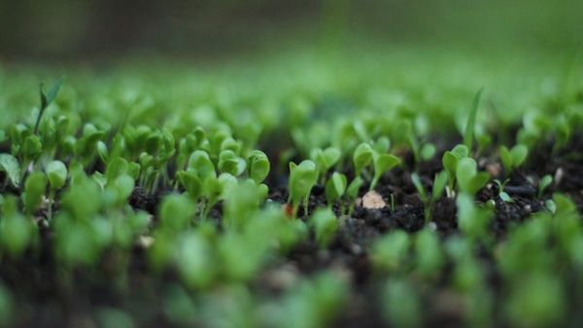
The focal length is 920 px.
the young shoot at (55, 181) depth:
14.4 inches
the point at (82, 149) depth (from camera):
15.8 inches
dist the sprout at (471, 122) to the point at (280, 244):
4.8 inches
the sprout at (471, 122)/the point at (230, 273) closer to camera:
The point at (230, 273)
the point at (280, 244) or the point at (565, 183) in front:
The point at (280, 244)
